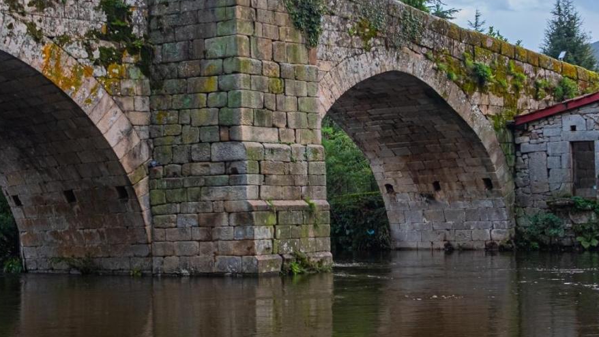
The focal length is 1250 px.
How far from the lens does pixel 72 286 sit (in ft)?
44.7

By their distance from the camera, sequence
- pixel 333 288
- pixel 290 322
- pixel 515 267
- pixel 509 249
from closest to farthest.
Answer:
pixel 290 322, pixel 333 288, pixel 515 267, pixel 509 249

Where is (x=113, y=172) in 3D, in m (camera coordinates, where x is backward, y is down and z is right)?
(-14.94, 0.04, -2.22)

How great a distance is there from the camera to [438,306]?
10.7 m

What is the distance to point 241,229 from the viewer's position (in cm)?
1448

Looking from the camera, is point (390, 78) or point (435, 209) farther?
point (435, 209)

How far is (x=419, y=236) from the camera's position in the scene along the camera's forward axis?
79.3ft

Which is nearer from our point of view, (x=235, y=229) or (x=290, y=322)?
(x=290, y=322)

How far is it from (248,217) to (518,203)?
32.7ft

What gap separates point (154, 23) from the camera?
1498 cm

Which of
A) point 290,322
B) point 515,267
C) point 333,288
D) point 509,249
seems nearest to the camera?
point 290,322

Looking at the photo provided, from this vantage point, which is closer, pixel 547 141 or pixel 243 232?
pixel 243 232

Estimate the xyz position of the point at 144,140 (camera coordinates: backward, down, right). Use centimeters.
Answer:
(-1492, -33, -185)

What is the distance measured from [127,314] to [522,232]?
1394cm

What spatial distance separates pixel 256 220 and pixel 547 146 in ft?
32.0

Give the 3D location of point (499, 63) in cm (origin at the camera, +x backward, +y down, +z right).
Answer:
(-2252, -188, 357)

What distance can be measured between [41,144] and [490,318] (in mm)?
7589

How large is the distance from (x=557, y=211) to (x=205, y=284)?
36.0 ft

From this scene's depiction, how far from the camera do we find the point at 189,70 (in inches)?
582

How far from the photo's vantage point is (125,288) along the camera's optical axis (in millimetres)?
13191

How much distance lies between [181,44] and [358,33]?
4.04m

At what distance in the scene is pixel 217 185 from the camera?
14626 mm

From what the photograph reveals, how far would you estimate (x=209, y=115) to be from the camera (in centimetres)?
1468
